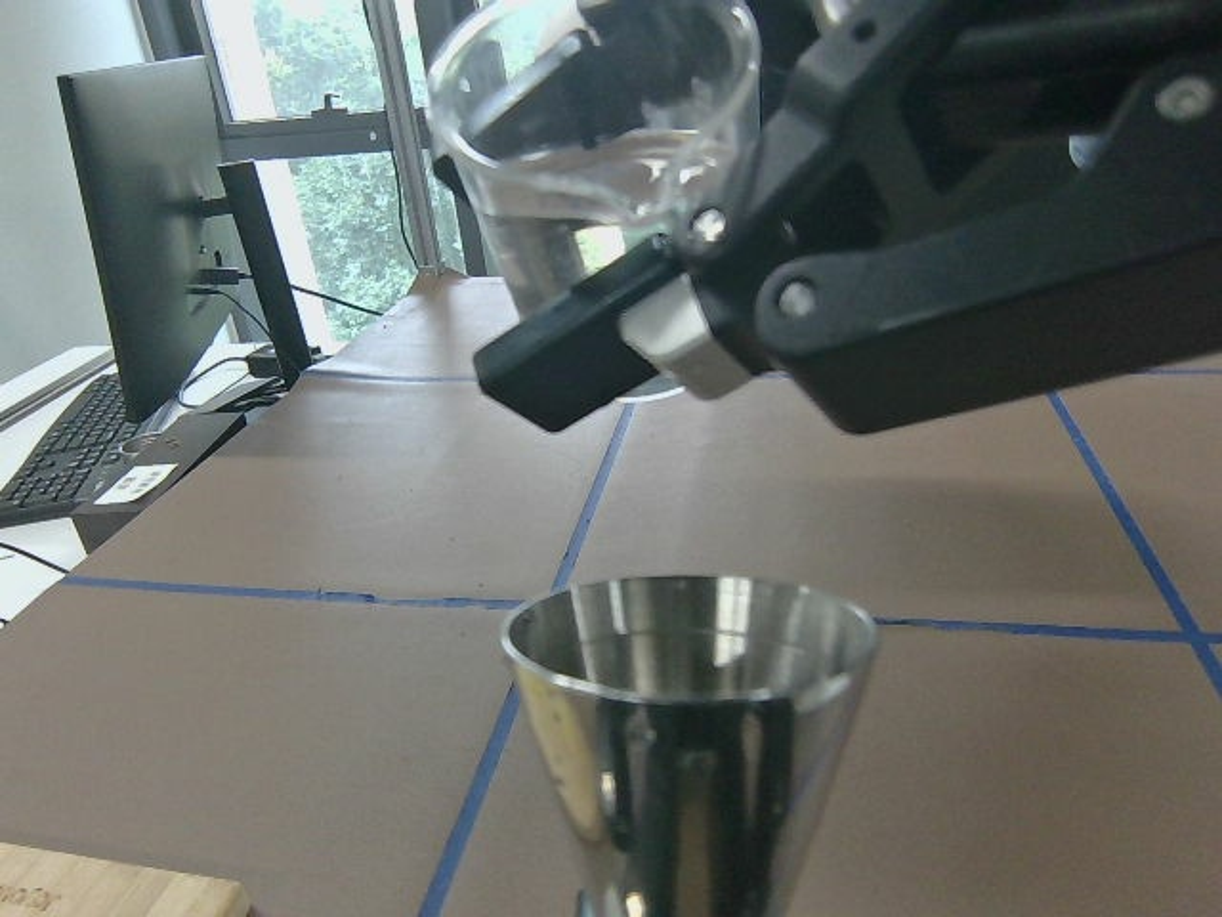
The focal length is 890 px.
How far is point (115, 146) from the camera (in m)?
0.820
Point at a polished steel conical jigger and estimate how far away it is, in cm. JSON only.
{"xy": [690, 702], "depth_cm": 15.6}
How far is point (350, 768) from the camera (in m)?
0.494
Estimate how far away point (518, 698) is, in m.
0.534
